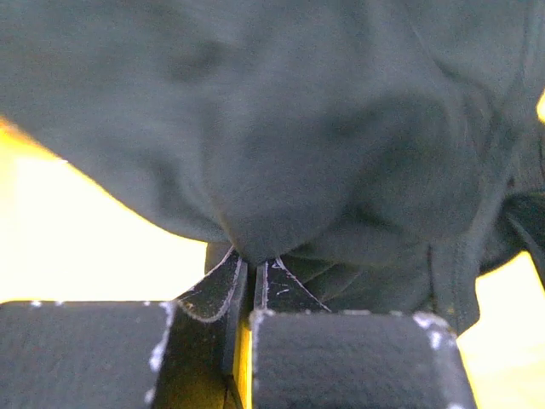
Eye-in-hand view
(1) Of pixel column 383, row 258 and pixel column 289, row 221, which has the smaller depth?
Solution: pixel column 289, row 221
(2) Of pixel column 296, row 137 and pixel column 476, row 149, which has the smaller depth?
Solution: pixel column 296, row 137
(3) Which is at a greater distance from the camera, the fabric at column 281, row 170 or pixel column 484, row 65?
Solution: pixel column 484, row 65
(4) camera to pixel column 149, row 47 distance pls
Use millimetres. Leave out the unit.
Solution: 149
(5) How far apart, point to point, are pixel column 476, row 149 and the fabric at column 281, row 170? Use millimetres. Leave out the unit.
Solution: 111
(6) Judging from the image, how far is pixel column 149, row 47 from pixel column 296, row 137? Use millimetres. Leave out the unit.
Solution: 78
